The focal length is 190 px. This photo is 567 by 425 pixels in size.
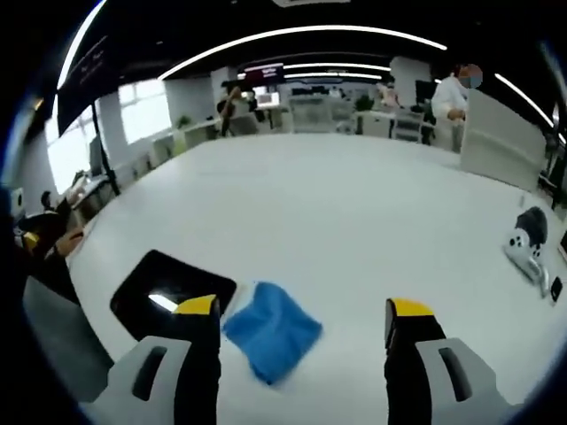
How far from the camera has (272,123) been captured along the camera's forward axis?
2.76m

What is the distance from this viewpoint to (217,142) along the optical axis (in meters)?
1.11

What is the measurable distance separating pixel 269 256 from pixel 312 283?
3.18 inches

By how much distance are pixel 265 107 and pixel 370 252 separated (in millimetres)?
2981

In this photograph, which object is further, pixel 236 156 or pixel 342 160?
pixel 236 156

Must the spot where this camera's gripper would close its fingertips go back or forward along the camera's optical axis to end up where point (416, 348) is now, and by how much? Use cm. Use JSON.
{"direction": "back", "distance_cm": 7.9}

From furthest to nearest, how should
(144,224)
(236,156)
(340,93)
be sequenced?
(340,93) > (236,156) > (144,224)

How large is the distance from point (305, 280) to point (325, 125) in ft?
5.88

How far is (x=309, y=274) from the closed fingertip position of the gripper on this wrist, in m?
0.12

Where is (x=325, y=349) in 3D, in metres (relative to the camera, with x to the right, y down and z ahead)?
(0.034, 0.139, 0.158)

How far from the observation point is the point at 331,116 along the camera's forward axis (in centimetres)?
161.5

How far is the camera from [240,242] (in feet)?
1.01

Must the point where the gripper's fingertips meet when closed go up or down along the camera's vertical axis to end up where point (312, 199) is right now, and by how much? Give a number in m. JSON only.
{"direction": "up", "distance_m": 0.092}

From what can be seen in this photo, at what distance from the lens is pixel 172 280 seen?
23.4 cm

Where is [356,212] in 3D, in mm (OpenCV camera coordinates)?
(123, -7, 350)

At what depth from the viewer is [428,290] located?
19.2 cm

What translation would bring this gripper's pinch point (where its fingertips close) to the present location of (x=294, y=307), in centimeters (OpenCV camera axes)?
(-1.0, 4.6, 6.2)

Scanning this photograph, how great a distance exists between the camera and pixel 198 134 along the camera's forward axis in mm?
3571

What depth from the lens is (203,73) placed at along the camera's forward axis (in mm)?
4309

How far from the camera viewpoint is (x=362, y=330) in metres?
0.17

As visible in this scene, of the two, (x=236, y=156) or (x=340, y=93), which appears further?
(x=340, y=93)

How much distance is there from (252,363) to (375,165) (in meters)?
0.61

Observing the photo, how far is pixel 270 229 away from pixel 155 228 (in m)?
0.29

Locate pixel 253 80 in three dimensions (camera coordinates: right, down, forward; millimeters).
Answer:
(-637, -2201, 2370)

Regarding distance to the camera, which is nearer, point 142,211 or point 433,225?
point 433,225

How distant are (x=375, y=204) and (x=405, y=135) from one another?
2.79 m

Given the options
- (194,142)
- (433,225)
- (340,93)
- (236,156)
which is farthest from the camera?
(340,93)
